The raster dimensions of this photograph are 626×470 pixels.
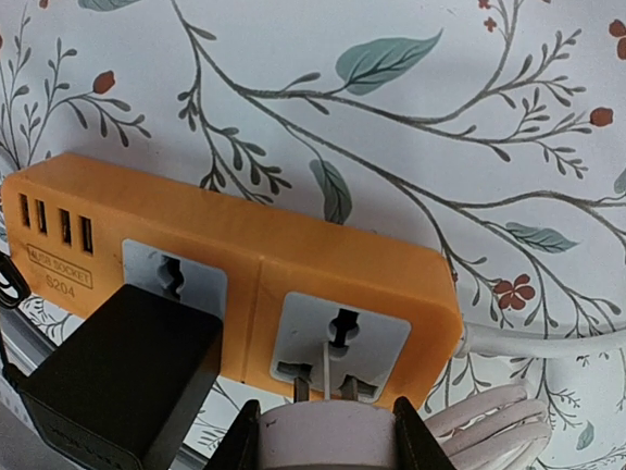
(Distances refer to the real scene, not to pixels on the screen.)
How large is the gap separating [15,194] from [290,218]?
0.097 metres

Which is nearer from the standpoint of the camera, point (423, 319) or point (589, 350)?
point (423, 319)

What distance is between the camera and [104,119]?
0.117 metres

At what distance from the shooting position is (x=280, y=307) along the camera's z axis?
9.4 cm

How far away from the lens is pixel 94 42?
106mm

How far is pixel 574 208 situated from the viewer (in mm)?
100

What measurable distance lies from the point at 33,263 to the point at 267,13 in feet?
0.386

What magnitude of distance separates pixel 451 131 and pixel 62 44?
14.4 cm

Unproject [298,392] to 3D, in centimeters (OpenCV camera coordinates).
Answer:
(-0.4, 4.4, 9.8)

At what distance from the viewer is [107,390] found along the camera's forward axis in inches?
2.67

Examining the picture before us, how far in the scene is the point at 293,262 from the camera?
9.1cm

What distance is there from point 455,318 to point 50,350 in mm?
237

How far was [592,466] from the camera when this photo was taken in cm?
14.8

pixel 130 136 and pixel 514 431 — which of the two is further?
pixel 130 136

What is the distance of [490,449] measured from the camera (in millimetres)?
93

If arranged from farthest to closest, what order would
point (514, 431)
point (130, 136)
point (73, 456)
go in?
point (130, 136) → point (514, 431) → point (73, 456)

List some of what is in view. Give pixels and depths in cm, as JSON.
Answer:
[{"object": "round white plug", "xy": [326, 444], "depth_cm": 6.6}]

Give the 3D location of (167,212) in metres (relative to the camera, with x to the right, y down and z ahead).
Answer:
(-0.041, -0.006, 0.099)
